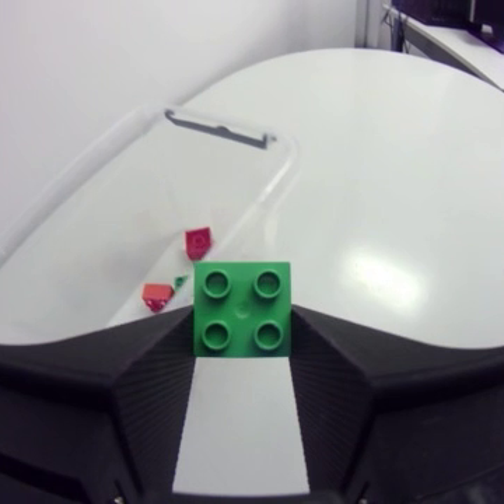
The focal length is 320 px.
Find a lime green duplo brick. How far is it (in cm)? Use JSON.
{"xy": [244, 289], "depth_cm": 10.1}
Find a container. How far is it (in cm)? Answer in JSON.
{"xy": [185, 170], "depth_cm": 36.0}
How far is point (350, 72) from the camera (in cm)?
64.7
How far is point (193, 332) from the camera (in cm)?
9.9
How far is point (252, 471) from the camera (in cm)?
23.9
